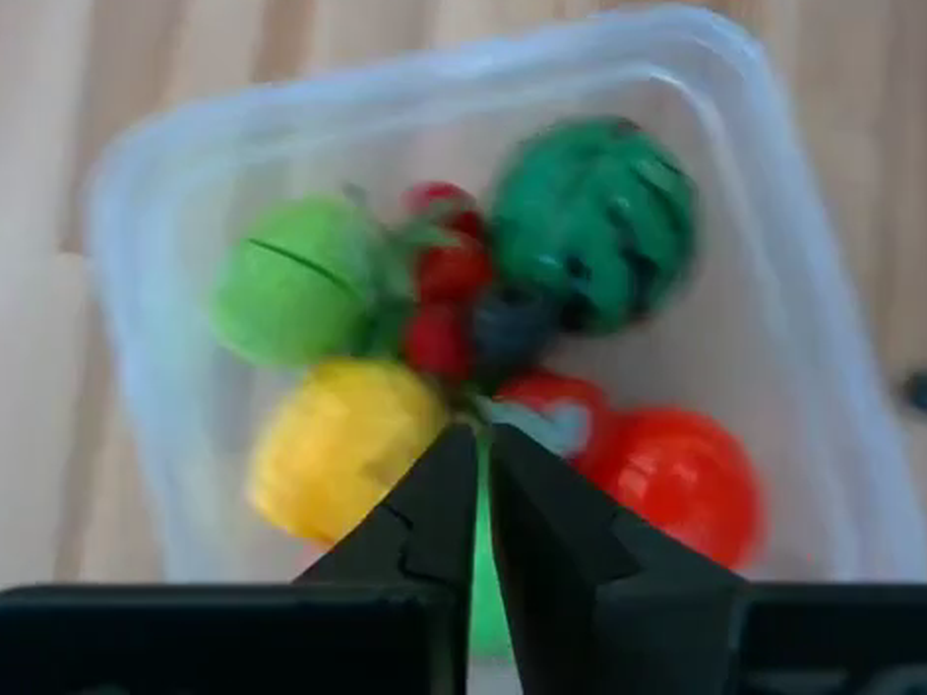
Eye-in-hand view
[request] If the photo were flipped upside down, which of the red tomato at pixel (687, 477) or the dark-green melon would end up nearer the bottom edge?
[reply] The dark-green melon.
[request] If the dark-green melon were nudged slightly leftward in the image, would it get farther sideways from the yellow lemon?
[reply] No.
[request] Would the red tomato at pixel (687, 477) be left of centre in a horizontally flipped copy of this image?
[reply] Yes.
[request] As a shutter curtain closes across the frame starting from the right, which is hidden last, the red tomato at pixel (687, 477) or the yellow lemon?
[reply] The yellow lemon.
